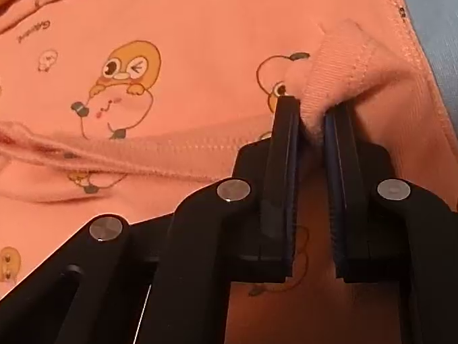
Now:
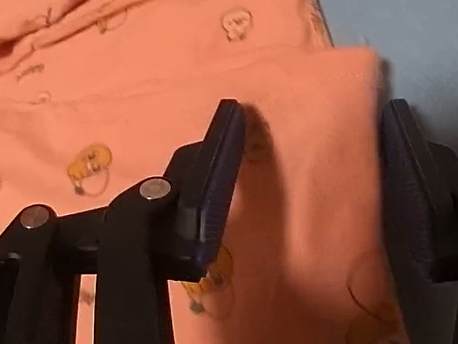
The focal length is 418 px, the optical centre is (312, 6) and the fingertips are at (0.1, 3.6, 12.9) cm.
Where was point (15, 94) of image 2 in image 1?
[16, 57]
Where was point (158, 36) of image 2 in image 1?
out of view
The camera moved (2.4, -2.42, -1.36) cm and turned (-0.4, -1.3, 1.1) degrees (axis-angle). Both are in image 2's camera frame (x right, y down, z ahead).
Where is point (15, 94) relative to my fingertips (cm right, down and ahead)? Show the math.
Same point in image 1: (16, 57)
Lens distortion: too large to triangulate
Depth by eye: about 20.4 cm
Right of the camera: about -18.1 cm
Down from the camera: about 5.4 cm
Offset = (right, down, depth) - fingertips = (-18.1, 5.4, 20.4) - (0.1, 3.6, 12.9) = (-18.2, 1.8, 7.5) cm
Between the fingers? no
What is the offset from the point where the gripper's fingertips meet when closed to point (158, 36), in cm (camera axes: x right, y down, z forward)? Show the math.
Same point in image 1: out of view, so can't triangulate
Depth by eye: about 17.6 cm
Right of the camera: about -6.8 cm
Down from the camera: about 1.3 cm
Offset = (right, down, depth) - fingertips = (-6.8, 1.3, 17.6) - (0.1, 3.6, 12.9) = (-6.9, -2.3, 4.7) cm
Between the fingers? no
